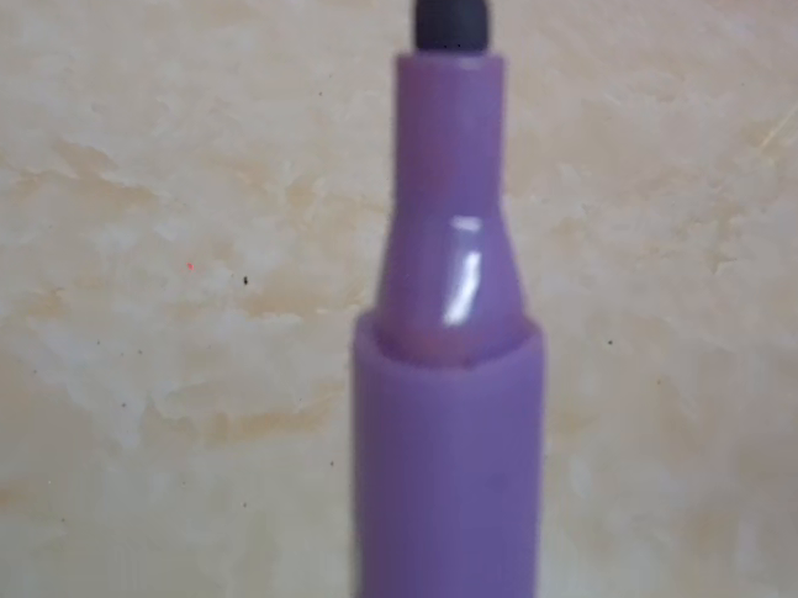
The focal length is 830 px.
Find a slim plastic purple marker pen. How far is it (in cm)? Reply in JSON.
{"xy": [450, 343], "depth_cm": 5.7}
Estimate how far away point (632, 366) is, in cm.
41.6
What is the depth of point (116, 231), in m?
0.36
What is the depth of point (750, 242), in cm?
51.2
